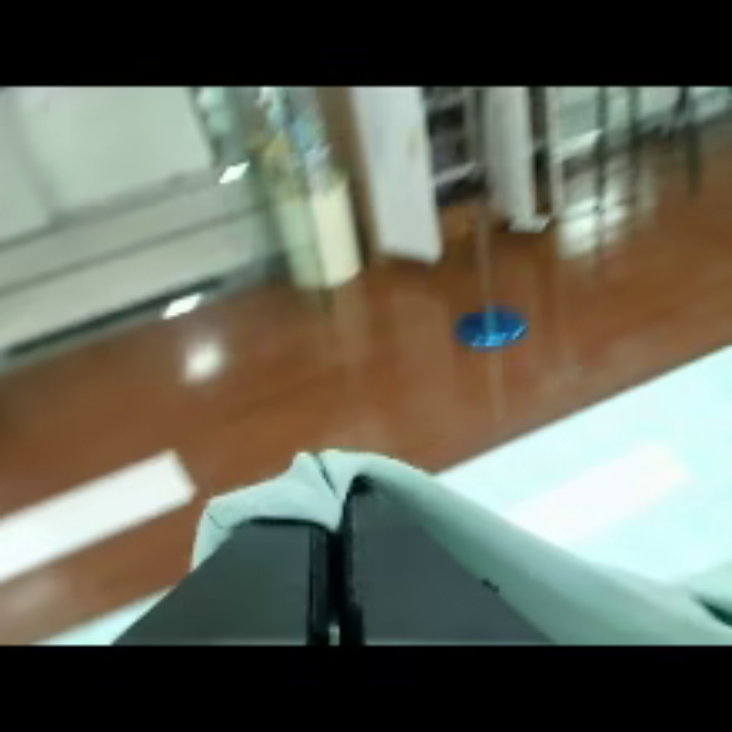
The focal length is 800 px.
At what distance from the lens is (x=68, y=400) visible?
1.34m

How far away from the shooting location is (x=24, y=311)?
1452 mm

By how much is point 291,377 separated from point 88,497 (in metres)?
0.37

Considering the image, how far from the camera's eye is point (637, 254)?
1.52 m

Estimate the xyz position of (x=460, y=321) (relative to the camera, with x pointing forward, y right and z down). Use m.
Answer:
(1.394, 0.164, -0.078)

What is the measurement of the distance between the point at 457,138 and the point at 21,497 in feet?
3.70

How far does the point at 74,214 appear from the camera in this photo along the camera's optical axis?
143.6 centimetres

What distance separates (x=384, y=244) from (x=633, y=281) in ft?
1.65

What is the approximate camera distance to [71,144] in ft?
4.56

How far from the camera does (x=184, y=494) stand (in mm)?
1097

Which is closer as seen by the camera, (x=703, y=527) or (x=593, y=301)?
(x=703, y=527)

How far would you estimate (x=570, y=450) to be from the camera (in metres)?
1.03

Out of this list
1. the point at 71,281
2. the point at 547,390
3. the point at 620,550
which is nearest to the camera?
the point at 620,550

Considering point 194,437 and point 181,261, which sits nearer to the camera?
point 194,437

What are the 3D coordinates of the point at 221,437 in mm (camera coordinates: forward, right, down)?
(1195, -217, 108)

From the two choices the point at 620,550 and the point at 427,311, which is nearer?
the point at 620,550

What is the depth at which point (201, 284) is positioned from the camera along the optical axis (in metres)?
1.60

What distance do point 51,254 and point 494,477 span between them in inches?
36.28

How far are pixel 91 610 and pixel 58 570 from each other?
3.73 inches

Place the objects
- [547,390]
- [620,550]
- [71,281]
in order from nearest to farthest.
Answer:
[620,550] → [547,390] → [71,281]

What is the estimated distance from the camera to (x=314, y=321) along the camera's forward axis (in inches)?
57.36

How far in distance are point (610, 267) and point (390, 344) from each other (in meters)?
0.45

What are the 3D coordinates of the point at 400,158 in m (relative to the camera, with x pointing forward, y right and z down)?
(1.544, 0.067, -0.400)
